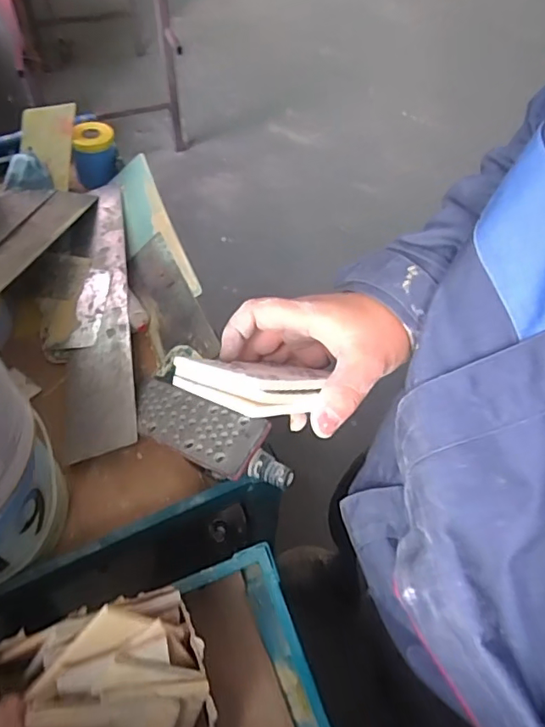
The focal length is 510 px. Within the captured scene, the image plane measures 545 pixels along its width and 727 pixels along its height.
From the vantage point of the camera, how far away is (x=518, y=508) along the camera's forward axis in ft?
0.925

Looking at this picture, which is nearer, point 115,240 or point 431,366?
point 431,366

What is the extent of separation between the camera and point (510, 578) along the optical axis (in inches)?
11.17

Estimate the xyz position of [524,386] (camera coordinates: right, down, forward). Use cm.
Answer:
(12.6, 0.9, 27.8)

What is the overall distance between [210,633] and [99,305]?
403 millimetres

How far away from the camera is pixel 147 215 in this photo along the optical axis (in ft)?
2.470

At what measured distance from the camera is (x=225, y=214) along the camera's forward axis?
1.808 meters

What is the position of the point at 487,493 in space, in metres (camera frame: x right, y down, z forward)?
(0.106, 0.062, 0.283)

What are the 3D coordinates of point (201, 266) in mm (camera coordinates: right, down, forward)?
(-251, -342, 1737)

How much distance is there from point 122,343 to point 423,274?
0.411m

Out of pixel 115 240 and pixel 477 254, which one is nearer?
pixel 477 254

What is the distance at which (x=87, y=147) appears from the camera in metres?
0.774

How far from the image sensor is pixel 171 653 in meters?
0.406

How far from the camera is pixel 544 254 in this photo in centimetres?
26.7

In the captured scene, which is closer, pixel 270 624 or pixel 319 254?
pixel 270 624

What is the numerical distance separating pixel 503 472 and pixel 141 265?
1.880ft

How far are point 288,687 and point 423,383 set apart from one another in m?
0.353

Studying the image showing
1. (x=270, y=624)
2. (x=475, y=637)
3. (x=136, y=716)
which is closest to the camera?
(x=475, y=637)

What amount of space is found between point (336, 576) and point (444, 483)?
0.954 m

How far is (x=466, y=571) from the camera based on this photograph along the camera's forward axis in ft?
0.909

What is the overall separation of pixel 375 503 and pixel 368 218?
5.666ft

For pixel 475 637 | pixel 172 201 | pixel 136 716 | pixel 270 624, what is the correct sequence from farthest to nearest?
1. pixel 172 201
2. pixel 270 624
3. pixel 136 716
4. pixel 475 637

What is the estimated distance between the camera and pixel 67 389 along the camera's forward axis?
2.097 feet
